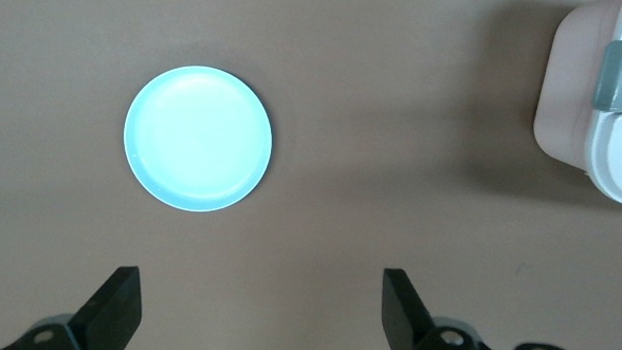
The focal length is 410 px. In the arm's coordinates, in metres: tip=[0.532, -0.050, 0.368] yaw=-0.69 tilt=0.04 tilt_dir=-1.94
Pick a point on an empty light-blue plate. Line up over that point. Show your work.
Empty light-blue plate: at (199, 137)
Going straight down, the gripper lands at: (276, 149)
Error right in the image ≈ -0.098 m
Error up in the image ≈ 0.018 m
Image right, in the arm's axes = (cos(yaw), sin(yaw)) = (cos(-0.69), sin(-0.69)) = (0.771, -0.637)
Image up, in the arm's axes = (-sin(yaw), cos(yaw)) = (0.637, 0.771)
Move = error right × image right + error up × image up = -0.098 × (0.771, -0.637) + 0.018 × (0.637, 0.771) = (-0.064, 0.076) m
Target = tip + move = (0.532, -0.050) + (-0.064, 0.076) = (0.468, 0.026) m
Length of the move = √((-0.064)² + 0.076²) = 0.099 m
Lined up before the move (within 0.02 m)? 0.099 ≥ 0.02, so no
